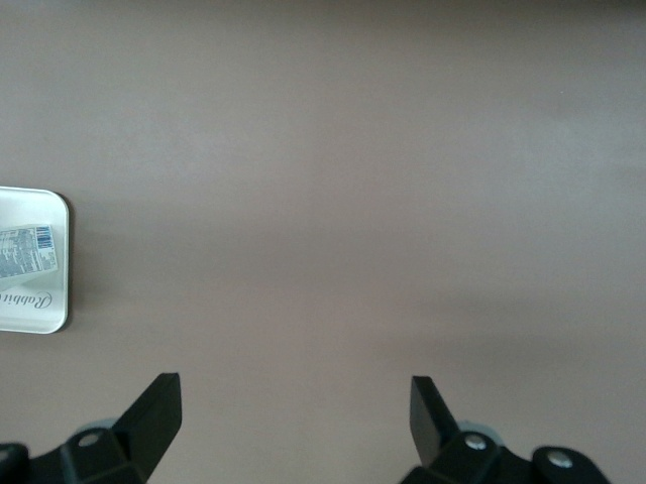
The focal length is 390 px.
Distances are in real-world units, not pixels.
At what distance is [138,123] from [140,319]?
295 millimetres

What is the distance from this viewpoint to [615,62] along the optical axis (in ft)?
1.818

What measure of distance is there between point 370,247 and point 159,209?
32.0cm

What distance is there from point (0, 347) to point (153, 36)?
0.532 meters

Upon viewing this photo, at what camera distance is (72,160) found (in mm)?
575

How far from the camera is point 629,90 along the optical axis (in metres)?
0.558

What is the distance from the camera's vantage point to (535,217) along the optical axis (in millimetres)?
579

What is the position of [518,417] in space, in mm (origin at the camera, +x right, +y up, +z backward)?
(304, -276, -611)

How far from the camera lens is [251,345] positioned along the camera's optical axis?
23.72 inches

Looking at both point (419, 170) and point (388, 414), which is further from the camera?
point (388, 414)

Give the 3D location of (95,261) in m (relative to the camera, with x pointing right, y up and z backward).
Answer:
(-0.351, -0.028, -0.591)

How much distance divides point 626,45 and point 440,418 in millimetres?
675

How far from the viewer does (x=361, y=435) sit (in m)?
0.616

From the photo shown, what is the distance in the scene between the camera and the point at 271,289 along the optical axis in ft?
1.946

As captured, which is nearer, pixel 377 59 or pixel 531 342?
pixel 377 59

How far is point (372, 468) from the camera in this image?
2.041 feet

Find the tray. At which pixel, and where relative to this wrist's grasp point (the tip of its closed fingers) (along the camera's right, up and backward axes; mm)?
(31,301), offset (-439, -30, -429)
